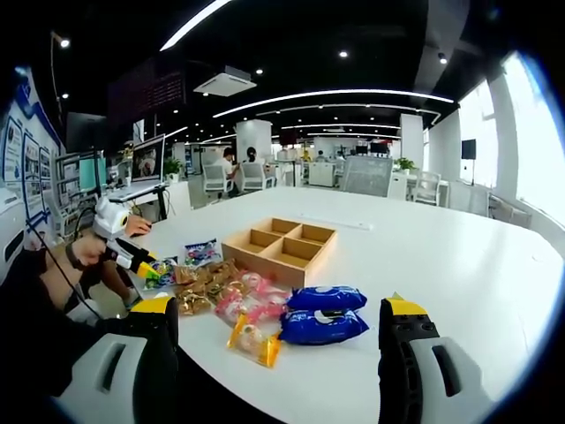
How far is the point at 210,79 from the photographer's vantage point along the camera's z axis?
7.868 feet

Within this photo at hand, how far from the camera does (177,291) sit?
0.286m

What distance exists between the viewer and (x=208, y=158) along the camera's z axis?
5099 mm

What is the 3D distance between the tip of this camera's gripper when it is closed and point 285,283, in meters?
0.205

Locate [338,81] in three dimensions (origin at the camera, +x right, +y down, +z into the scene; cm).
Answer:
(127.1, -286.6, 307.4)

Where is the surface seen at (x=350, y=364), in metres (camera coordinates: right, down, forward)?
(0.087, 0.181, 0.160)

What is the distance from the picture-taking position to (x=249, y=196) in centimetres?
107.2

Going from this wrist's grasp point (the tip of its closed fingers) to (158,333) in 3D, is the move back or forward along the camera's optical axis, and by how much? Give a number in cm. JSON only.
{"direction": "back", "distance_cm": 7.0}

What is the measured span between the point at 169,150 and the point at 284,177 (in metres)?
3.927

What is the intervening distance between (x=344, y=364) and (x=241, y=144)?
212.50 inches

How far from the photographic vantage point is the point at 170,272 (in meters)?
0.323

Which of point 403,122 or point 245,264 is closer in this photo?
point 245,264

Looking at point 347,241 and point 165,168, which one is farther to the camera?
point 165,168

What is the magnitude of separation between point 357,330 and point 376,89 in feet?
14.234

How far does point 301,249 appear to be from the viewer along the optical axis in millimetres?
405

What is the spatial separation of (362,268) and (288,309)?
0.205 m

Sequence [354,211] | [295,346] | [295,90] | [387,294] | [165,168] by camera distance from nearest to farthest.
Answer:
[295,346]
[387,294]
[354,211]
[165,168]
[295,90]

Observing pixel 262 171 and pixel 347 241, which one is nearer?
pixel 347 241

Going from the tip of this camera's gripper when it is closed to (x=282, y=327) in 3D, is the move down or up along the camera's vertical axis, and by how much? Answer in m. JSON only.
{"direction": "down", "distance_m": 0.089}

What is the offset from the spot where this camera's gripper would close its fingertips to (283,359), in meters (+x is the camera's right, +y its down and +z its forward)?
(-0.006, 0.122, 0.050)

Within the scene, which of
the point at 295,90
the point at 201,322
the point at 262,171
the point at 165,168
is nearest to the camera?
the point at 201,322

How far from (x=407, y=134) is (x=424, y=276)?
18.204 ft

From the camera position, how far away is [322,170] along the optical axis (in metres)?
5.397

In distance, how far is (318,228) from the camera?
0.476 metres

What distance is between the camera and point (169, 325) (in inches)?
2.69

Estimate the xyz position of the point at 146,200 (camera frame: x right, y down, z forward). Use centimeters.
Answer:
(-142.0, -16.8, 163.2)

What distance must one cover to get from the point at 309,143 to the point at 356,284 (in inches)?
221.26
